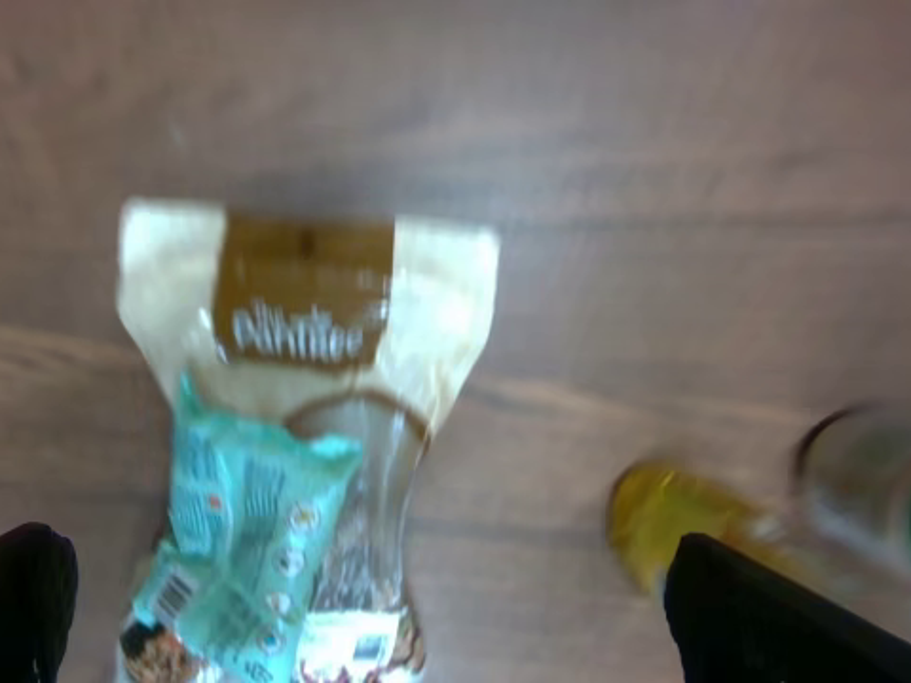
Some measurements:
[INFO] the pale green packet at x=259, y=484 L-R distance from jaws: left by 3.8 centimeters
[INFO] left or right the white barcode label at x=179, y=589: left
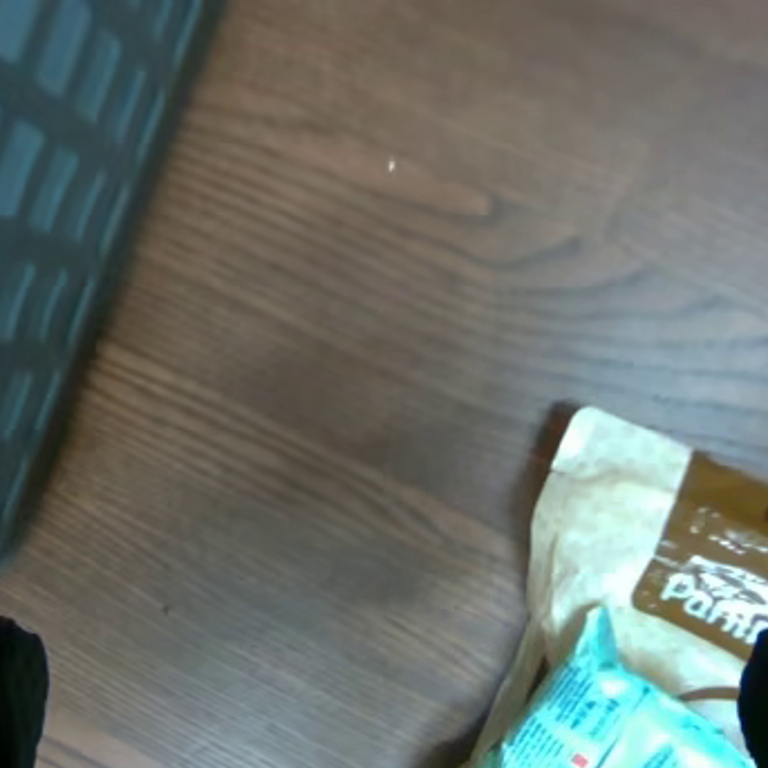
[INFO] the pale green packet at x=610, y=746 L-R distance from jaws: right by 7.7 centimeters
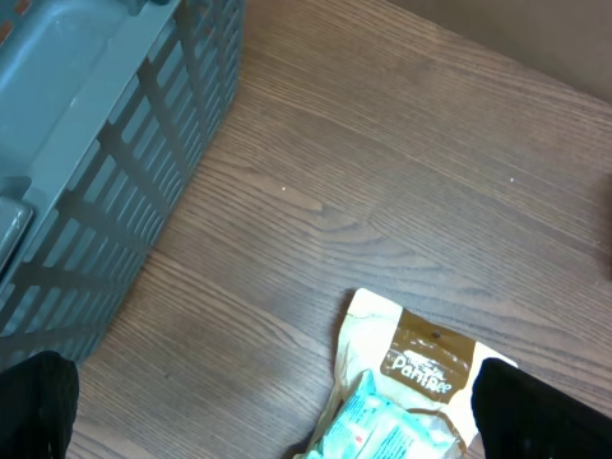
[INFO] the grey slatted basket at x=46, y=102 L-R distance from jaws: left by 22.9 centimeters
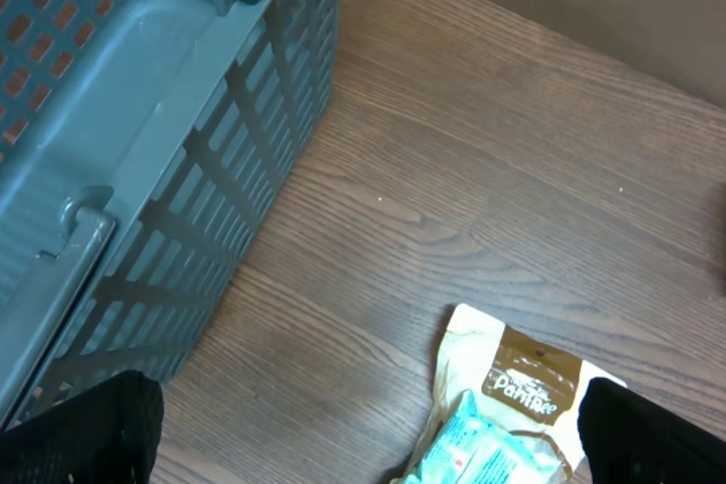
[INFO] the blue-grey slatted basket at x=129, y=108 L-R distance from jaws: left by 22.9 centimeters
